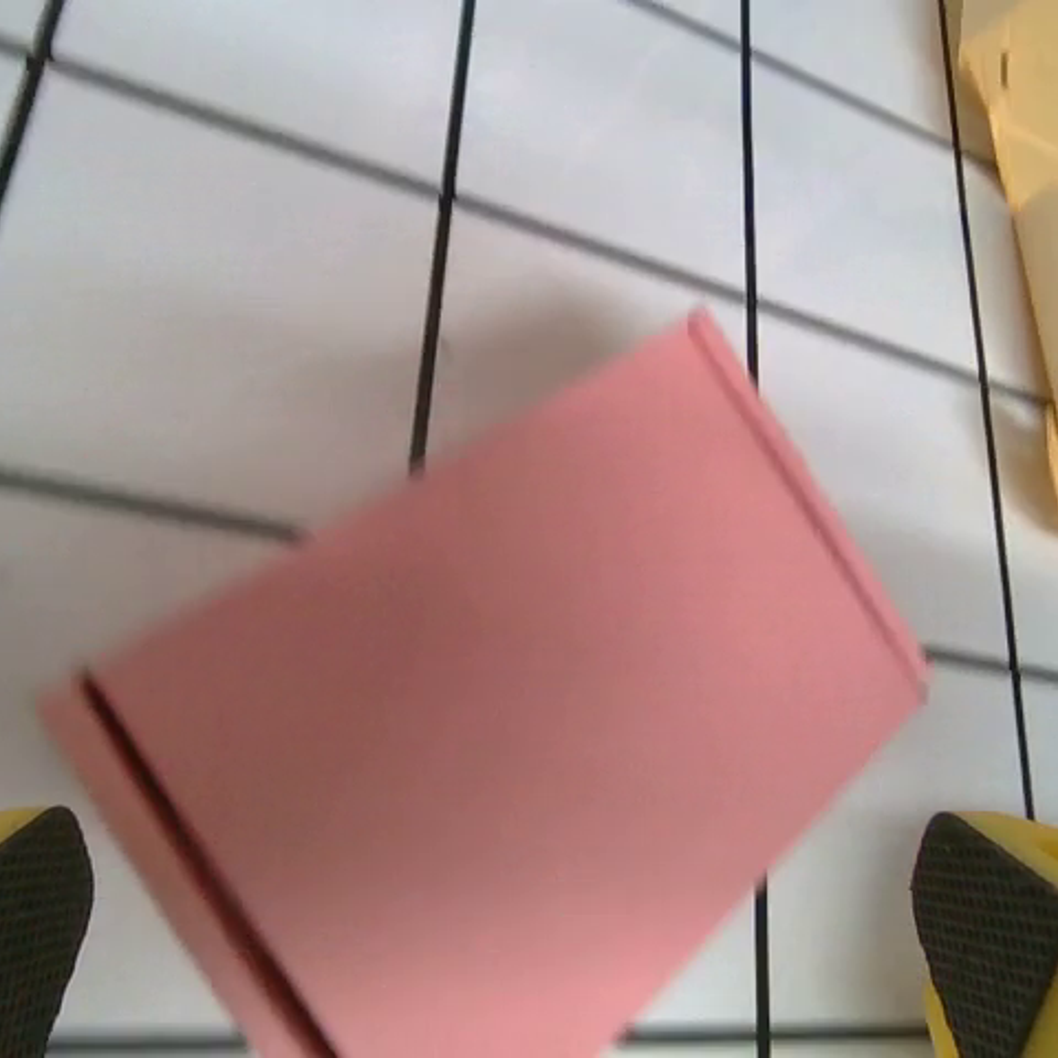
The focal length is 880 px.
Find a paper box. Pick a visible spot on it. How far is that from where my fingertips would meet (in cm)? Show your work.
Where the fingertips would meet: at (502, 851), depth ≈ 9.4 cm
Paper box: at (494, 704), depth ≈ 15.6 cm
Forward = object depth - fingertip depth = 15.6 - 9.4 = 6.2 cm
Right of the fingertips ≈ 0.0 cm
Down from the fingertips ≈ -0.4 cm
Distance = √(forward² + right² + down²) = √(6.2² + 0.0² + (-0.4)²) = 6.2 cm
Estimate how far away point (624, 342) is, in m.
0.242
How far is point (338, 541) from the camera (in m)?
0.152
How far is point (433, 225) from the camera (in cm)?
22.8
